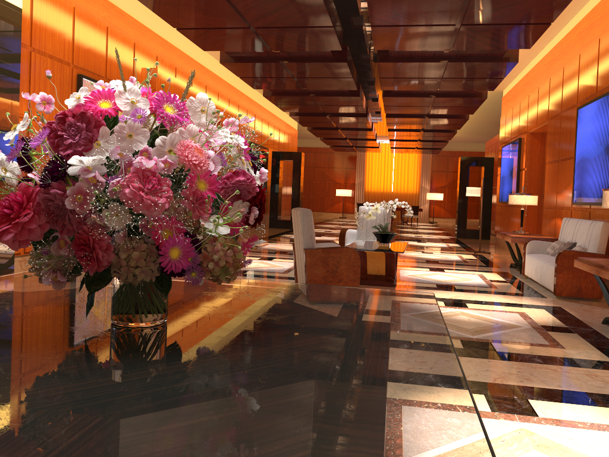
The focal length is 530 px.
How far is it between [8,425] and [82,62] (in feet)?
23.7

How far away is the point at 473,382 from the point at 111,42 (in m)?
6.96

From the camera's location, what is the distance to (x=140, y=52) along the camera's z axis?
28.4 ft

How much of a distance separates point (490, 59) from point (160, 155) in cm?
799

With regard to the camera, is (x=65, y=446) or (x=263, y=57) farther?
(x=263, y=57)

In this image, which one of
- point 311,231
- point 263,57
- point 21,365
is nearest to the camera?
point 21,365

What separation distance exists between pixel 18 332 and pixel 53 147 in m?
0.45

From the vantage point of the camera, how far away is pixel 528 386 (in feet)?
10.4

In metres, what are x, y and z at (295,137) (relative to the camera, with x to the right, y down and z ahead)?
(-0.36, -2.89, 21.85)

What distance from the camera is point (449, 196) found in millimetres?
27347

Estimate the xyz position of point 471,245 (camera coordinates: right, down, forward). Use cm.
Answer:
(432, 98, 1359)

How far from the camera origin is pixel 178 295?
1742 millimetres

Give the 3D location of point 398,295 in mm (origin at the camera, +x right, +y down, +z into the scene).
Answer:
(342, 320, 1915)

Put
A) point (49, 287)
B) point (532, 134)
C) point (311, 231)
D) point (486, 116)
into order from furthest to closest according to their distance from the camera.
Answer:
point (486, 116) > point (532, 134) > point (311, 231) > point (49, 287)

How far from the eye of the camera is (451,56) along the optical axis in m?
8.26

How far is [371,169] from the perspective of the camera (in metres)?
27.9

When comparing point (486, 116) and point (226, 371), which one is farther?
point (486, 116)

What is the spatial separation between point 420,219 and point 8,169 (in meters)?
27.1

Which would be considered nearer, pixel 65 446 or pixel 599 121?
pixel 65 446

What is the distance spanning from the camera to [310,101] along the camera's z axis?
480 inches

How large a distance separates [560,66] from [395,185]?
18745 mm

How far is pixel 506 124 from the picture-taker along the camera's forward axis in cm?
1347

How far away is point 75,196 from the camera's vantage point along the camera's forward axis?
111cm
